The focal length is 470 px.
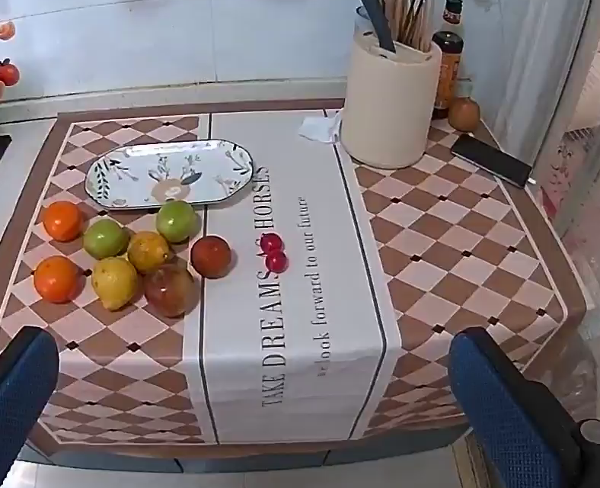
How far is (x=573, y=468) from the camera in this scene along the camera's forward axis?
0.068 meters

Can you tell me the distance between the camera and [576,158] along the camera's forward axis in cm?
79.9

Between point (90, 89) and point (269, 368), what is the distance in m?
0.670

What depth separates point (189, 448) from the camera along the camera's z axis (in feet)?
2.456

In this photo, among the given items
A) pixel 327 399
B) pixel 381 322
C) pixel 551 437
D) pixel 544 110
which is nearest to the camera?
pixel 551 437

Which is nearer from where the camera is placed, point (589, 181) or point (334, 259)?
point (334, 259)

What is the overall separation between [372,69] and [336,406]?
508 mm

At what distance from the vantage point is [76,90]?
850 millimetres

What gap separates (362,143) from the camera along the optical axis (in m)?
0.780

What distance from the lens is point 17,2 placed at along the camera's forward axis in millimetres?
679

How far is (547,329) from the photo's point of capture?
622mm

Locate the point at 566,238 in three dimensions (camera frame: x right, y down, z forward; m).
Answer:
(0.551, 0.001, 0.862)

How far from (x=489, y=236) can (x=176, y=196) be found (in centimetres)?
50.0

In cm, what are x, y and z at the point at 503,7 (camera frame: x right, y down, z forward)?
(43.2, -46.8, 81.4)

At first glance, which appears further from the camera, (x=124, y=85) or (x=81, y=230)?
(x=124, y=85)

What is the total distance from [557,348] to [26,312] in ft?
2.643

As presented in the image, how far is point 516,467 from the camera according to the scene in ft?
0.269

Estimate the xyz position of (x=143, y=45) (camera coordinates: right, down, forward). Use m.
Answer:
(-0.294, -0.375, 0.803)

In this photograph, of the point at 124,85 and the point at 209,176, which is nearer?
the point at 209,176

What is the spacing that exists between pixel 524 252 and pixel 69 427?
2.540 ft

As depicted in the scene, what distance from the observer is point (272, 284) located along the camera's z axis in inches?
24.80

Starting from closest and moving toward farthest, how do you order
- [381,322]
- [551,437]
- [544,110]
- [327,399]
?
[551,437]
[381,322]
[327,399]
[544,110]

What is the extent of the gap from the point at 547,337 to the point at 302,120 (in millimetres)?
591
